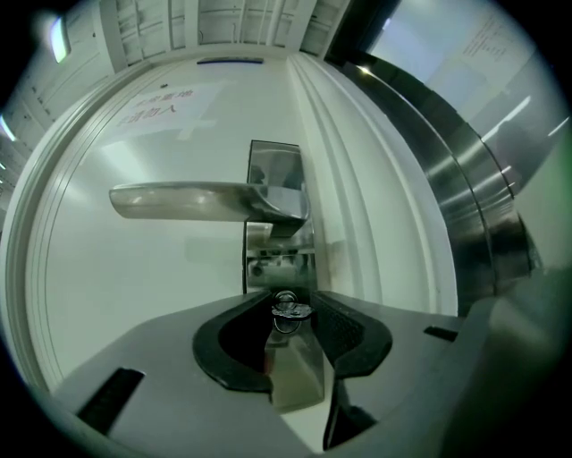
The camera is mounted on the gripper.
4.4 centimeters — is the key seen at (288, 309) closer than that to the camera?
No
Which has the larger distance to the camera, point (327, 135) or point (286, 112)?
Point (286, 112)
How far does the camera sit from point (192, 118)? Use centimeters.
15.8 centimeters
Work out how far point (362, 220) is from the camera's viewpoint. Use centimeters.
11.7 centimeters
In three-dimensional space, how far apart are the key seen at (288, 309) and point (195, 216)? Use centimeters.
9.5 centimeters
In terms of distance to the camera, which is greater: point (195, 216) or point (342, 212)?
Point (342, 212)
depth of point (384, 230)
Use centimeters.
11.2 centimeters
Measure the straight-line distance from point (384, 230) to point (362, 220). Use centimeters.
2.4 centimeters
